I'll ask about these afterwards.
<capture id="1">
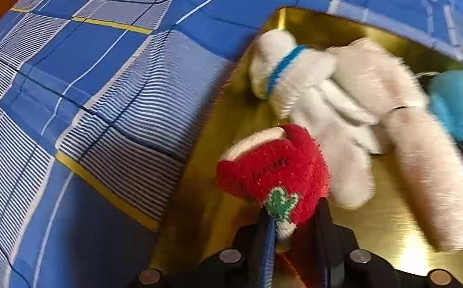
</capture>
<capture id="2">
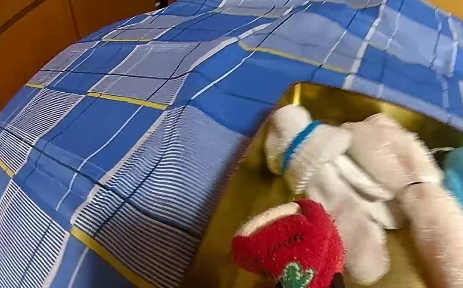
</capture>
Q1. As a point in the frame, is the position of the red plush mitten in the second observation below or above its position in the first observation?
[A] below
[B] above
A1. A

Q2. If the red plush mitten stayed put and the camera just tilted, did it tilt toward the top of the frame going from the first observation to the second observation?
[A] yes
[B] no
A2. A

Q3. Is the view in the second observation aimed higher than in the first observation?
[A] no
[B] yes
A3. B

